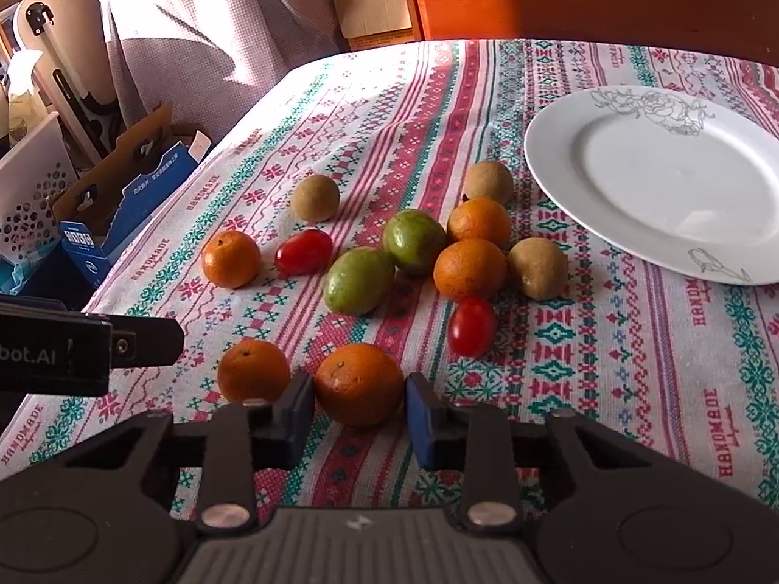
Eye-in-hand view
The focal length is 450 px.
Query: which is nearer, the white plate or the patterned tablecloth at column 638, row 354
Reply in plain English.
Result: The patterned tablecloth is nearer the lens.
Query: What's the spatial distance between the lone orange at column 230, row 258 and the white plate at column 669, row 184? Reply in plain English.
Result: Approximately 25.2 cm.
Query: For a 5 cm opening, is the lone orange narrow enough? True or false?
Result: True.
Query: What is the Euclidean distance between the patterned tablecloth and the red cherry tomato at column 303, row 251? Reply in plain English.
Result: They're about 16.7 cm apart.
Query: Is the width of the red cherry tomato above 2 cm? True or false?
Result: True.
